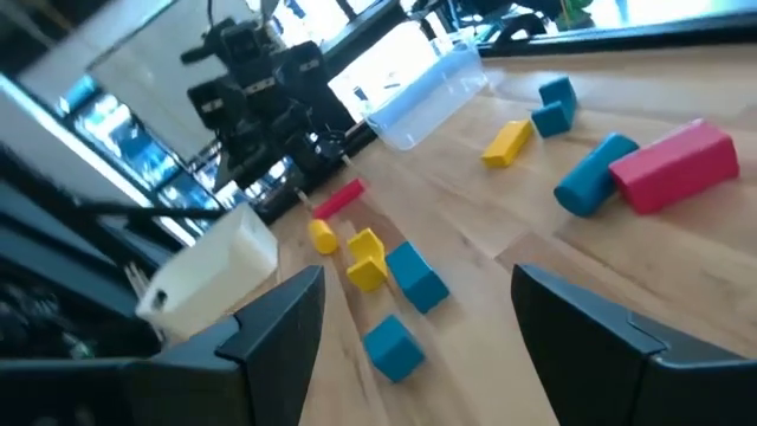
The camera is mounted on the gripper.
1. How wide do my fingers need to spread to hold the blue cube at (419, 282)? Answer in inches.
1.1 inches
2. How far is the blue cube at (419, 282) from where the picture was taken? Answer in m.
Approximately 0.308 meters.
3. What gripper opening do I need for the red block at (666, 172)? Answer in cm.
4.1 centimeters
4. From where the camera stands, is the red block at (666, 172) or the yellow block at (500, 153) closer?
the red block
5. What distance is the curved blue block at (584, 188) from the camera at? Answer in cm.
I'd say 27.7 centimeters.
